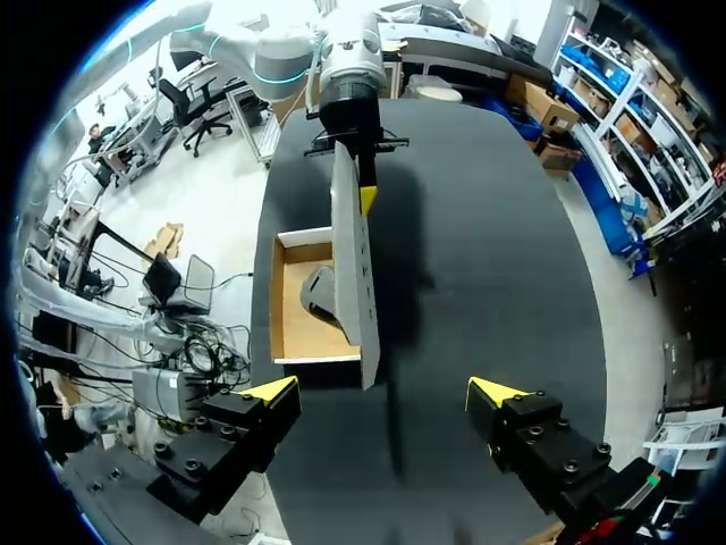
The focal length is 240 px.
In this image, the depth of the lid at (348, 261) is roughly 7.0in.
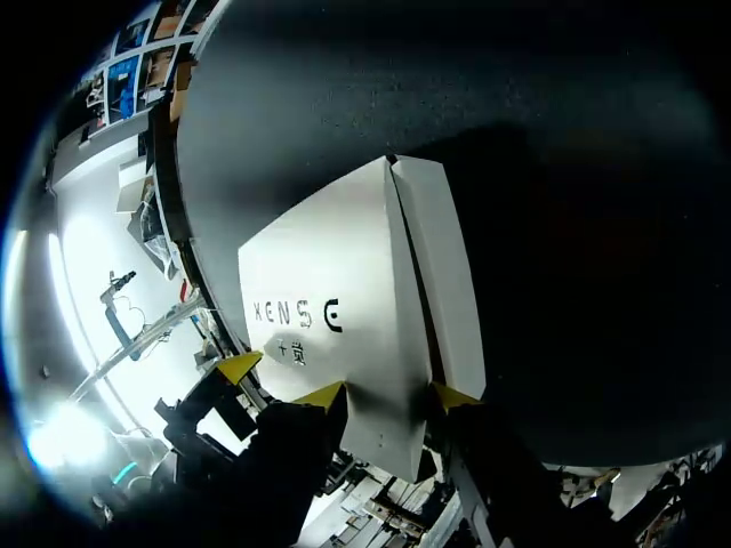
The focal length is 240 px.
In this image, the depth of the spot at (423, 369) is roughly 3.6in.
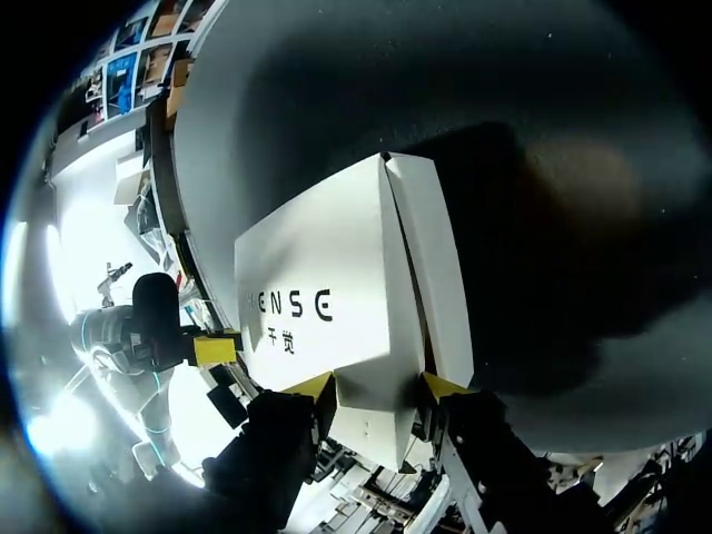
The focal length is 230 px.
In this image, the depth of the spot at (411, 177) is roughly 3.5in.
